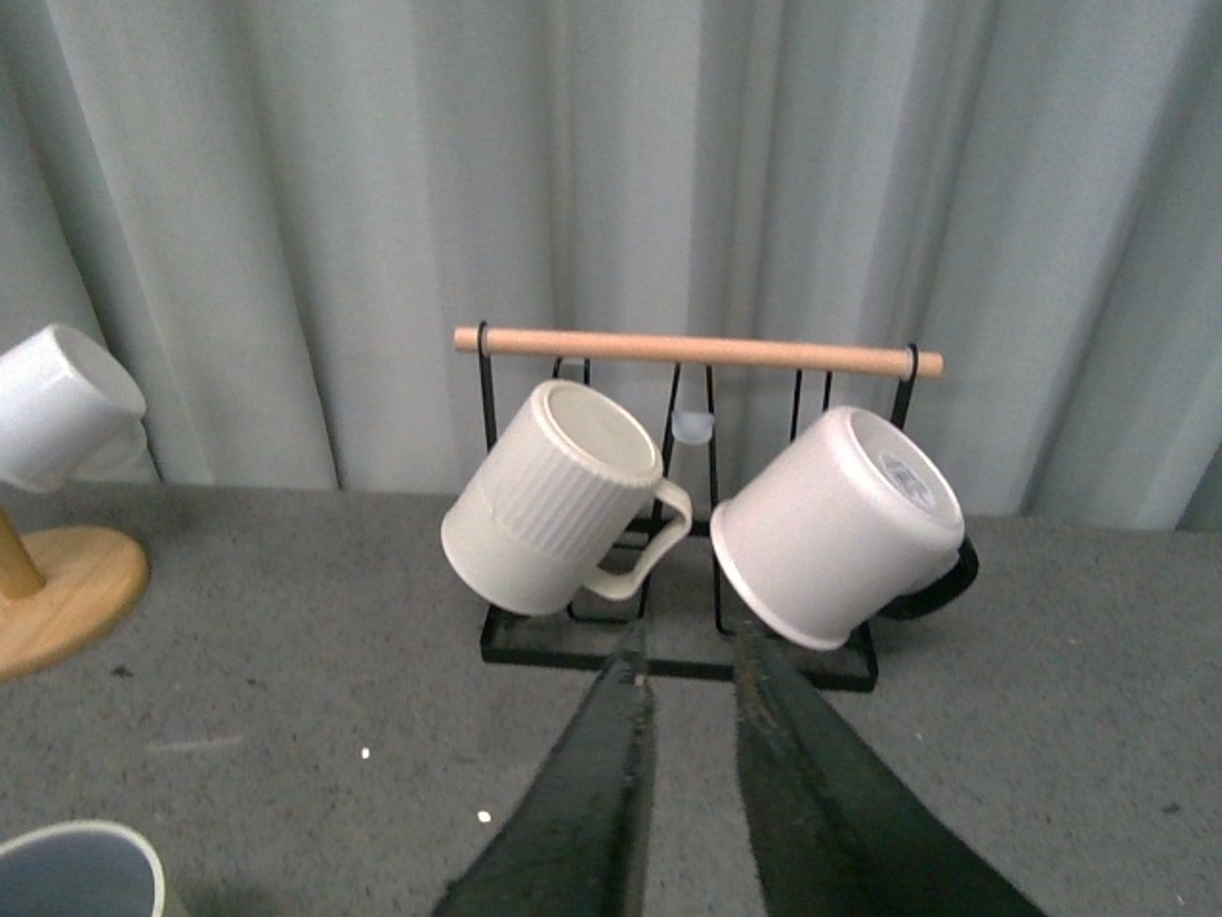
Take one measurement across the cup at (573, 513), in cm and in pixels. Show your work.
Physical size ≈ 11.6 cm
Opposite edges: (506, 609), (637, 422)
Size in the image = √((637 - 506)² + (609 - 422)²) = 228 px
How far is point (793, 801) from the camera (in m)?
0.074
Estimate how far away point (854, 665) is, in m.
0.439
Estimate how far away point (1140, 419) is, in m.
0.535
